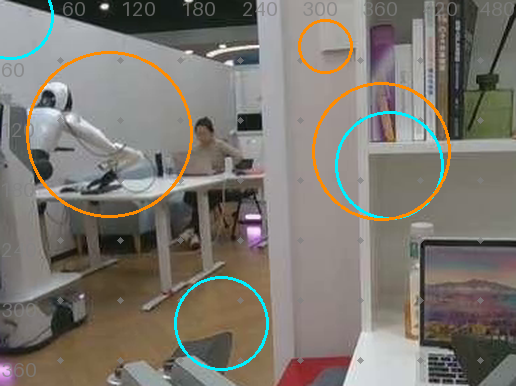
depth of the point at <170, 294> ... 3.69 m
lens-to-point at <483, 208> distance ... 1.10 m
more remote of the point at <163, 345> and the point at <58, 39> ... The point at <58, 39>
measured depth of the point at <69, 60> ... 4.85 m
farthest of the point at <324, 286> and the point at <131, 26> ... The point at <131, 26>
